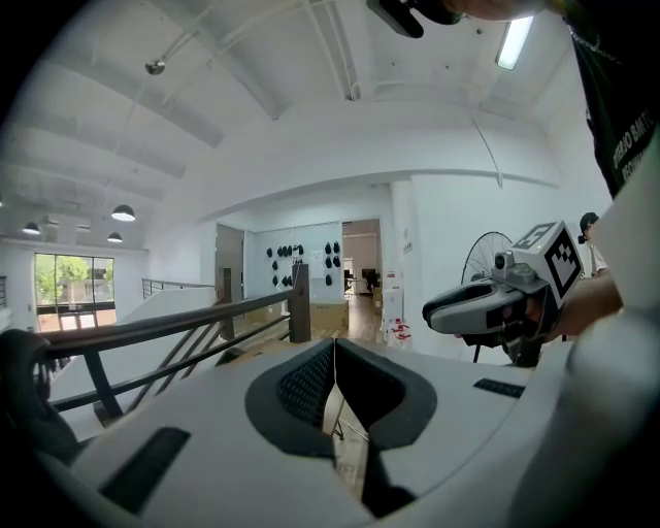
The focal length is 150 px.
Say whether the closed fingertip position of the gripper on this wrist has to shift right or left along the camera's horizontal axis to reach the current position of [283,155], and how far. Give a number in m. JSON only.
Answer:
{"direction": "left", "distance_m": 0.623}

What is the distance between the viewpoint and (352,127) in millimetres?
1470

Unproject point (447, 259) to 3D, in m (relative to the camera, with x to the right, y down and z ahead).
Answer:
(1.043, -0.031, 1.209)

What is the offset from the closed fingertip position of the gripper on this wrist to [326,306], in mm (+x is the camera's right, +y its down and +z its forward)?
(-100, 825, 2914)

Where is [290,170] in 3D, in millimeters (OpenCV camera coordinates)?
(-486, -1105, 1668)

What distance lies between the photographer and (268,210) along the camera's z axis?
13.399 ft

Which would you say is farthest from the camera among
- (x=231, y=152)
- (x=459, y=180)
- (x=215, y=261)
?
(x=215, y=261)

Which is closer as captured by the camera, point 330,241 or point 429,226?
point 429,226

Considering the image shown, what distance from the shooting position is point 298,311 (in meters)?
1.585

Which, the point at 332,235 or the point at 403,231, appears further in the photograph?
the point at 332,235

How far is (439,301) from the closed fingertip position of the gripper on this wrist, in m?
0.136

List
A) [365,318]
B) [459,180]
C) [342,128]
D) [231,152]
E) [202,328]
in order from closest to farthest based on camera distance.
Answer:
[459,180]
[342,128]
[202,328]
[231,152]
[365,318]

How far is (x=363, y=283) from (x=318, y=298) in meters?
2.542

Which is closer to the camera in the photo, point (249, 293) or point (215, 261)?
point (215, 261)

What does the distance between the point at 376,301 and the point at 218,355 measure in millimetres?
3602

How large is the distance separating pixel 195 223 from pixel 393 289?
12.437 ft

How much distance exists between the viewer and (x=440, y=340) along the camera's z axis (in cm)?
119.2

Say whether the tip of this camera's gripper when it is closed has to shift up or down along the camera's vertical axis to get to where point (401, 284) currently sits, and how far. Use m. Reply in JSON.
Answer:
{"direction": "down", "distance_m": 0.282}

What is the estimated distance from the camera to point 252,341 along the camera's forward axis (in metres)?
2.351

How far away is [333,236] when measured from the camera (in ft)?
11.674

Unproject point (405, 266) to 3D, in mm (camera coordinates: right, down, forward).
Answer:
(1055, 53, 2068)

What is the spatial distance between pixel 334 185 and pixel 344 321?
243.0 centimetres

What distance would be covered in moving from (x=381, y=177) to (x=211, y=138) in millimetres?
3132

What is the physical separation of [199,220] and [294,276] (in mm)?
2266

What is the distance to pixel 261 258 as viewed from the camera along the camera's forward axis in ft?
13.418

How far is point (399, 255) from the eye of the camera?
8.297 feet

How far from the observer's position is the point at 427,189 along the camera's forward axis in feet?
4.187
